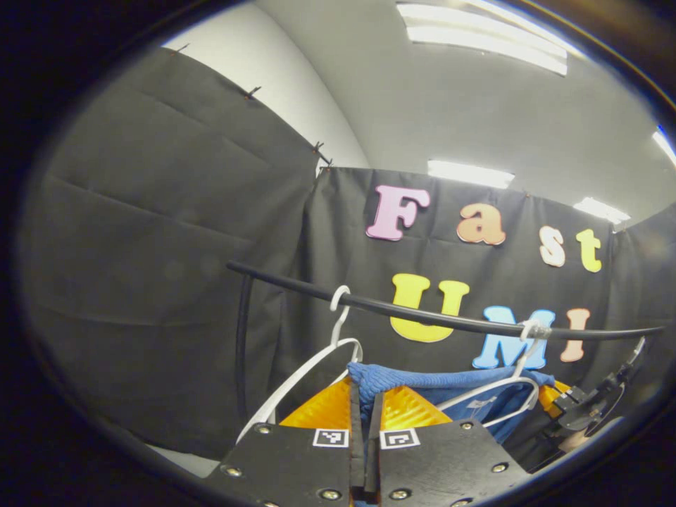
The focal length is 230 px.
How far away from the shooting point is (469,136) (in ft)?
6.027

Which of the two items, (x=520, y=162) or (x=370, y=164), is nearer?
(x=520, y=162)

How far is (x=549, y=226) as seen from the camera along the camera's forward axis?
76.9 cm

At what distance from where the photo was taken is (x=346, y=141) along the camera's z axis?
6.871 ft

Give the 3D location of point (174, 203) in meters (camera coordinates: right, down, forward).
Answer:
(-0.583, -0.198, 0.621)

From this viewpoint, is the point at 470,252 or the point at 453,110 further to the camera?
the point at 453,110

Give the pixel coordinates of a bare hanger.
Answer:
(290, 382)

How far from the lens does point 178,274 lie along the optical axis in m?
0.648

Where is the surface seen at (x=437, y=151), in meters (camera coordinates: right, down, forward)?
(1.198, -1.455, 2.317)

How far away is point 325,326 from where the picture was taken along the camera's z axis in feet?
3.085

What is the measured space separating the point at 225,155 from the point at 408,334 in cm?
115.3

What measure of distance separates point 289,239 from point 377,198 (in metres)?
0.500

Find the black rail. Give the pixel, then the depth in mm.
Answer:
[442, 320], 258 mm

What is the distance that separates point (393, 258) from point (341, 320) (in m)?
0.693

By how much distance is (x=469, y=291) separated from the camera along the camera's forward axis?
83.3cm

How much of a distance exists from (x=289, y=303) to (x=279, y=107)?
1.308 meters

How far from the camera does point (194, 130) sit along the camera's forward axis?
622mm

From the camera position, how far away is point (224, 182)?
0.795m

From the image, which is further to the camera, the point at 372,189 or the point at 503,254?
the point at 372,189
